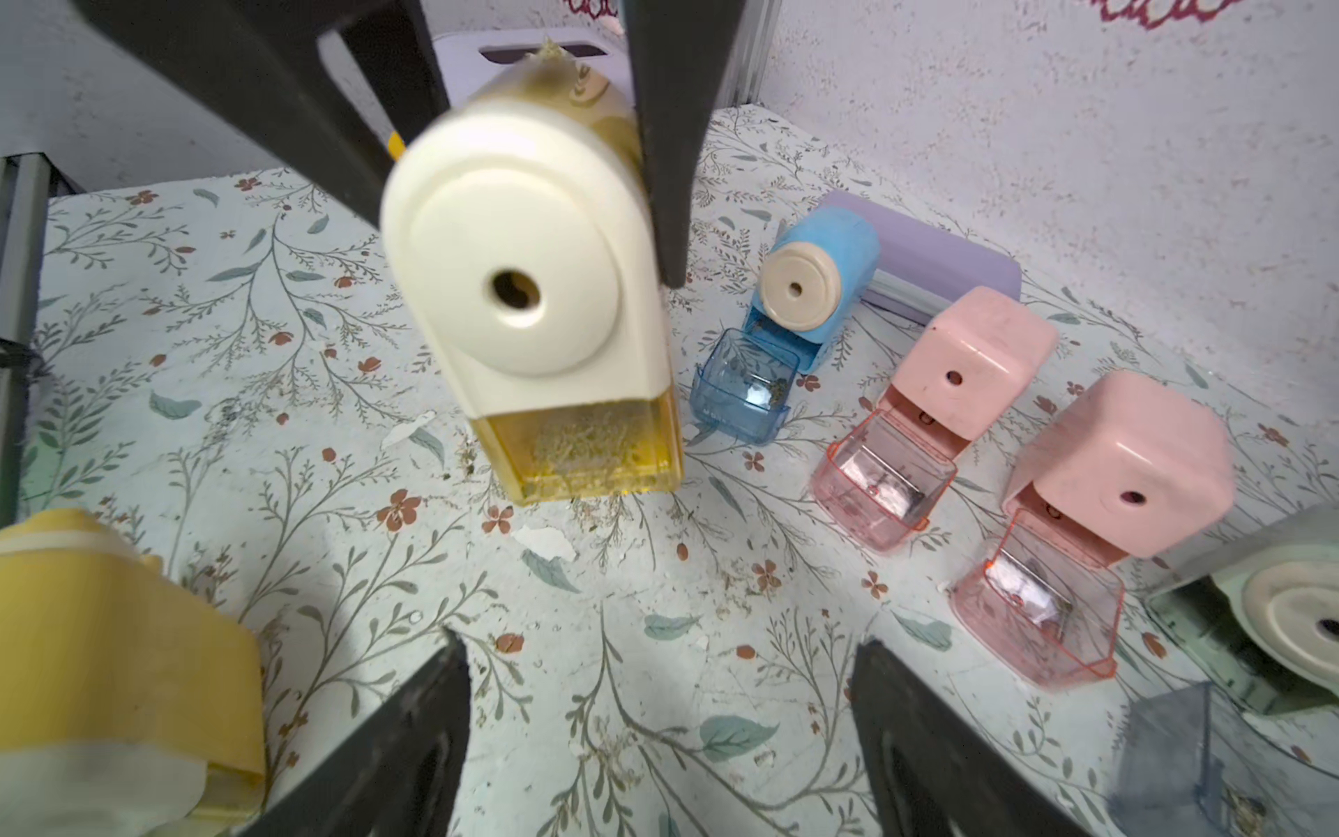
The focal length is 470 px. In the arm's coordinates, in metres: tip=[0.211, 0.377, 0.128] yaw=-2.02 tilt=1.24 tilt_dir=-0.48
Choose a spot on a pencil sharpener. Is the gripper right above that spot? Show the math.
Pencil sharpener: pixel (1123, 475)
Going straight down, the gripper lands at: (636, 777)
Gap right in the image ≈ 0.209 m
Gap up in the image ≈ 0.099 m
Image right, in the arm's axes = (cos(yaw), sin(yaw)) = (cos(-2.02), sin(-2.02)) = (-0.434, -0.901)
Image up, in the arm's axes = (-sin(yaw), cos(yaw)) = (0.901, -0.434)
Move = gap right × image right + gap up × image up = 0.209 × (-0.434, -0.901) + 0.099 × (0.901, -0.434) = (-0.002, -0.231) m
Target = tip + move = (0.211, 0.377) + (-0.002, -0.231) = (0.209, 0.146) m
Length of the move = √((-0.002)² + (-0.231)²) = 0.231 m
Lined up (within 0.02 m)? 0.231 ≥ 0.02, so no
